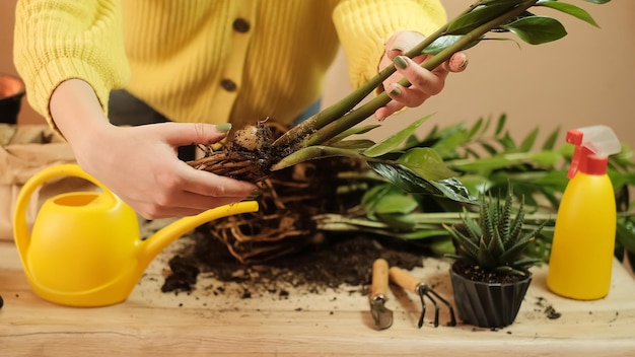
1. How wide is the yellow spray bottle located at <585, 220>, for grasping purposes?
Just about 7 cm.
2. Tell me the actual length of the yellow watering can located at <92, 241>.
27 cm.
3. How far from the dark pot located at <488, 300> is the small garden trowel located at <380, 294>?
It comes to 13 cm.
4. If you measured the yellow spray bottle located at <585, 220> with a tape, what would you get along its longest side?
Roughly 20 cm.
